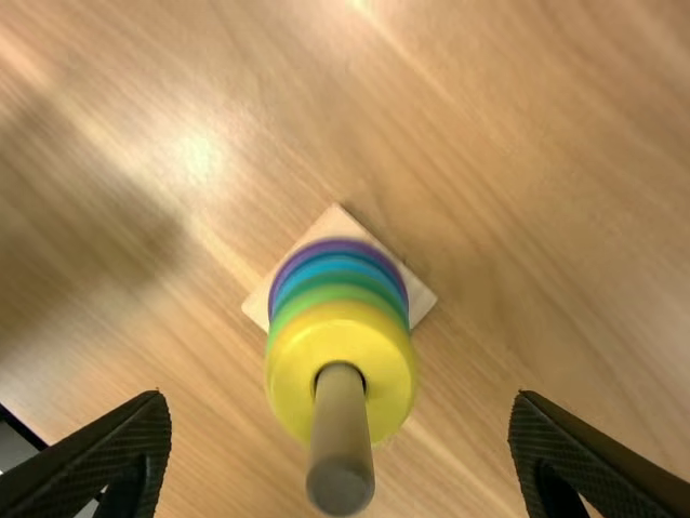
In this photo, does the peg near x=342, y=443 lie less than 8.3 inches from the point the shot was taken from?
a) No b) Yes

b

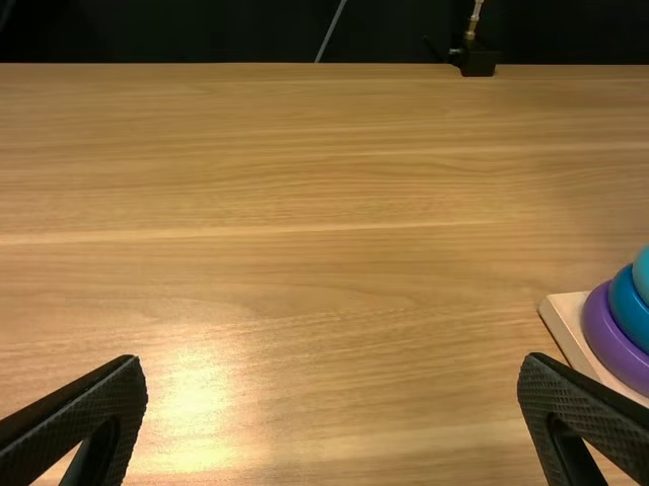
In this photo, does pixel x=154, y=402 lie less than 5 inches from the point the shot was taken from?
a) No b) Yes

a

